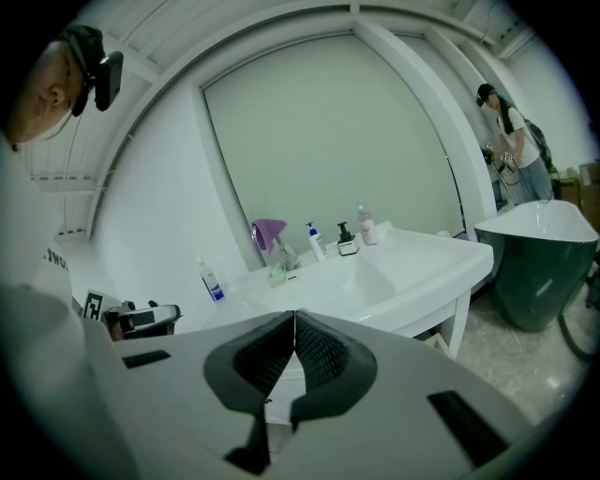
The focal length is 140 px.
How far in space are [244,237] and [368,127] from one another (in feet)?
3.529

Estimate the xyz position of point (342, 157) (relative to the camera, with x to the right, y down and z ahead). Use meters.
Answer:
(0.269, -0.512, 0.766)

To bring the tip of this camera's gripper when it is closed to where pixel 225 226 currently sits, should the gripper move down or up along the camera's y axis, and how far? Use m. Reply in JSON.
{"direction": "up", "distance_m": 0.140}

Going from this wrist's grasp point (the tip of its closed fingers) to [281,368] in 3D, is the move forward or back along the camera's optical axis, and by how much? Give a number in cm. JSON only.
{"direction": "back", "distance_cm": 2.1}

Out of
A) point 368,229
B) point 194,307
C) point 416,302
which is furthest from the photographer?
point 194,307

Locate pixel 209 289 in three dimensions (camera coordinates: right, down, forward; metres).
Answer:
(-0.423, 0.225, 0.591)

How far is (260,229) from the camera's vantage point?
1.733ft

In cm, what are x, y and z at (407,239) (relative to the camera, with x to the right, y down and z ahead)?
(37.2, -0.8, 41.3)

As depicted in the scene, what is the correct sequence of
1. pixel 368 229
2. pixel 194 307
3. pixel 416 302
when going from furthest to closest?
1. pixel 194 307
2. pixel 368 229
3. pixel 416 302

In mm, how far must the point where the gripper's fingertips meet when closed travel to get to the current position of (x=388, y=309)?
170

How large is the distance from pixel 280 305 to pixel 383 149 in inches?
41.94

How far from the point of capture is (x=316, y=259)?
2.076ft

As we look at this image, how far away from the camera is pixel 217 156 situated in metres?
0.818

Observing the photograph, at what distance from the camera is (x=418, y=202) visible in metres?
0.750

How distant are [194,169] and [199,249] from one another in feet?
1.704

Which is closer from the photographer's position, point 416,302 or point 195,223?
point 416,302

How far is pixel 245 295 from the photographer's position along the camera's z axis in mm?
594

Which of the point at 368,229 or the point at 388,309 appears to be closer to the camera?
the point at 388,309

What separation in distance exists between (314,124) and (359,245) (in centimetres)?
79.7

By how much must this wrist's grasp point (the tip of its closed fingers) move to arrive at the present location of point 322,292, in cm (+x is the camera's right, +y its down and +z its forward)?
(10.9, 15.9, 45.6)

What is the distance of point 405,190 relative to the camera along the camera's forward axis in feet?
2.458

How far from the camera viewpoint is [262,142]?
806 mm

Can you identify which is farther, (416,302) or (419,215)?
(419,215)

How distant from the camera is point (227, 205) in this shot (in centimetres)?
78.2

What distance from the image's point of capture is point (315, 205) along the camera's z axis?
2.747ft

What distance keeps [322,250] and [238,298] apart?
0.433m

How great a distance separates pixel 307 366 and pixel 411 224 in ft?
3.379
